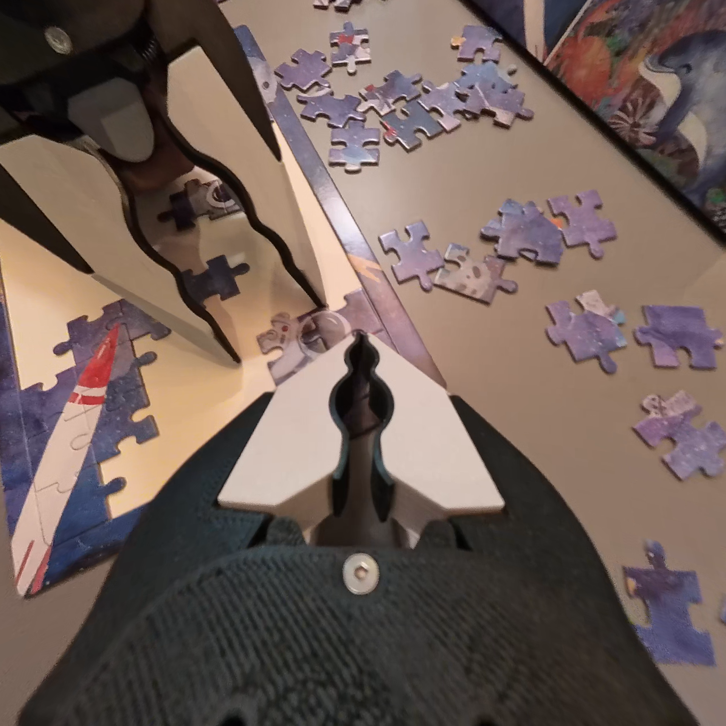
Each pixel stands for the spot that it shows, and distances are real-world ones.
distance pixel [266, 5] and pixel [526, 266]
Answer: roughly 28.0 centimeters
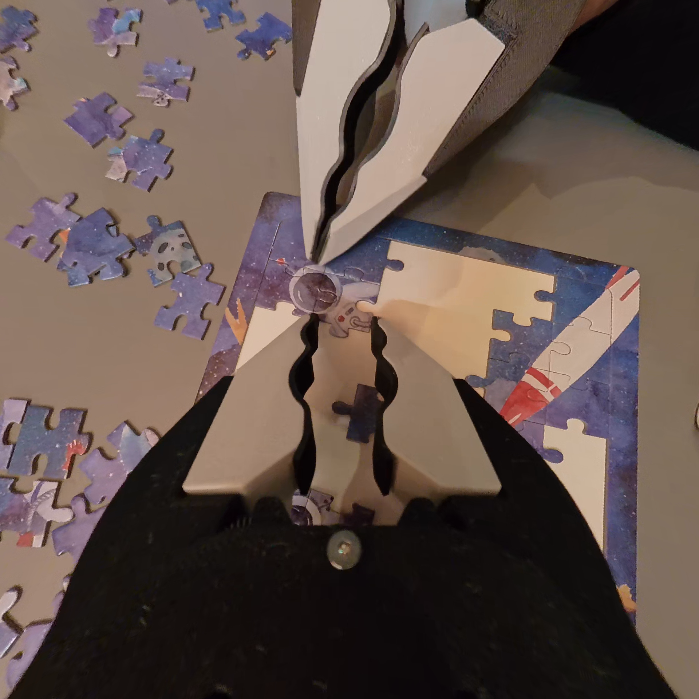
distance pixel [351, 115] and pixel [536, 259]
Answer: roughly 12.3 centimeters
